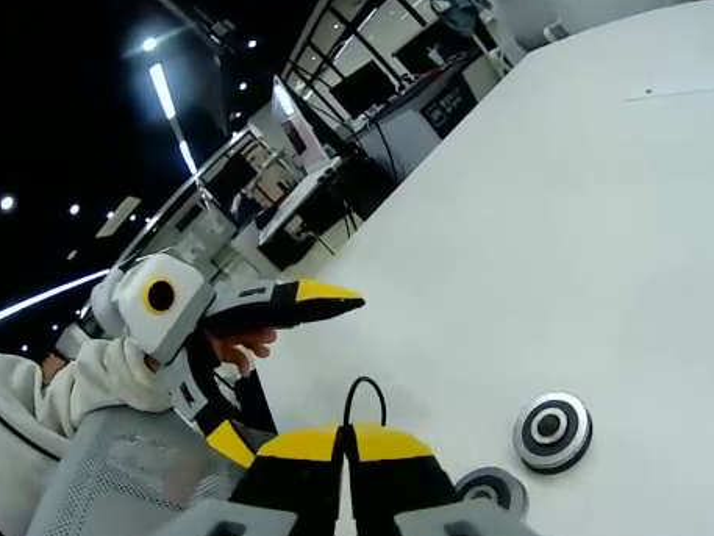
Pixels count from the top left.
(1) which is deeper point x=394, y=114 or point x=166, y=141
Answer in a sentence.
Solution: In terms of distance to the camera, between point x=394, y=114 and point x=166, y=141 the larger belongs to point x=166, y=141.
(2) Depth of point x=257, y=130 from the viewer? Answer in a sentence.
Solution: Point x=257, y=130 lies at roughly 4.47 meters from the camera.
(3) Of point x=288, y=114 and point x=456, y=335, which one is farther from the camera? Answer in a sentence.
Solution: Between point x=456, y=335 and point x=288, y=114, the more distant from the lens is point x=288, y=114.
(4) Report the depth value at point x=317, y=72. Answer in a sentence.
Solution: From where the picture was taken, point x=317, y=72 is about 4.29 meters away.
(5) How far off is point x=227, y=438 from whoever took this picture? Answer in a sentence.
Solution: From the lens, point x=227, y=438 is about 0.17 meters away.
(6) Estimate, in the real 3D scene, the distance from point x=227, y=438 to point x=166, y=141. Answer in a sentence.
Solution: The distance from point x=227, y=438 to point x=166, y=141 is 4.83 meters.
